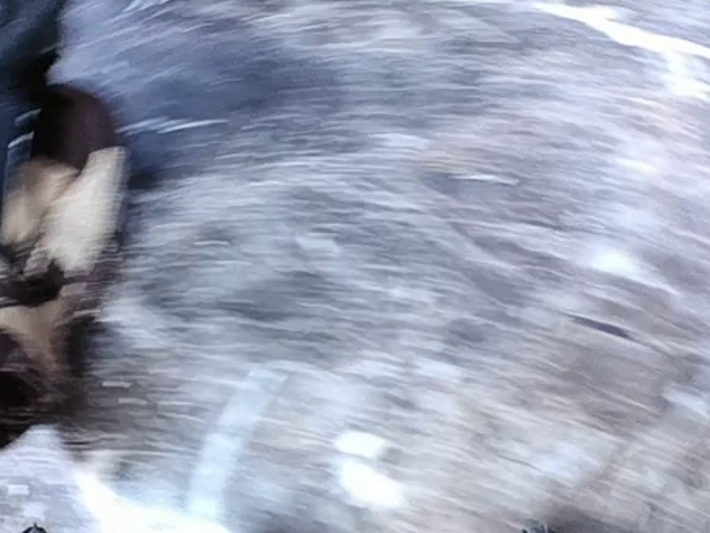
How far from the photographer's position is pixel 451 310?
0.427 feet

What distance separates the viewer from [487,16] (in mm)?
174

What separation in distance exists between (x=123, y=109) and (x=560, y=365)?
196mm

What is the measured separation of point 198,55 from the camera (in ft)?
0.69

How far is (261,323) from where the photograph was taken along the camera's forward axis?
0.14 meters

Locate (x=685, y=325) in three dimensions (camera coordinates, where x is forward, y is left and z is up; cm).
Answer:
(11.2, -8.0, -1.3)

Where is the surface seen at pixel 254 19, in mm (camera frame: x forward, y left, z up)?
(211, 41, 107)

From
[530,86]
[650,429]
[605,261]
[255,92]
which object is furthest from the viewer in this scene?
[255,92]

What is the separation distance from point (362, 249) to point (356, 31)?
0.09 m

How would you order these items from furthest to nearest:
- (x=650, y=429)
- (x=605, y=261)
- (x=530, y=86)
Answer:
1. (x=530, y=86)
2. (x=605, y=261)
3. (x=650, y=429)

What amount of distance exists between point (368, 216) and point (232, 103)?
7.8cm

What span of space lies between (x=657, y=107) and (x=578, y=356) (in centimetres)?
8.3

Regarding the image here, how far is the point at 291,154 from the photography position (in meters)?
0.17

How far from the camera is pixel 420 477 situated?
0.372 ft

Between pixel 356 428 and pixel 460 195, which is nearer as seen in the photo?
pixel 356 428

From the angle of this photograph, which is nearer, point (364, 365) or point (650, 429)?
point (650, 429)

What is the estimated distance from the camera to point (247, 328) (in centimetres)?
14.3

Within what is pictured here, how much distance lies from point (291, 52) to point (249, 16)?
41 millimetres

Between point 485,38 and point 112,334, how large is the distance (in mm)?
159

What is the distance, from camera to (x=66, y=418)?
5.70 inches

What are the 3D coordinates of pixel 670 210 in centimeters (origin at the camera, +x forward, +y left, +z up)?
(12.5, -8.4, 1.6)

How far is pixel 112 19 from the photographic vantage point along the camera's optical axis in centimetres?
25.6
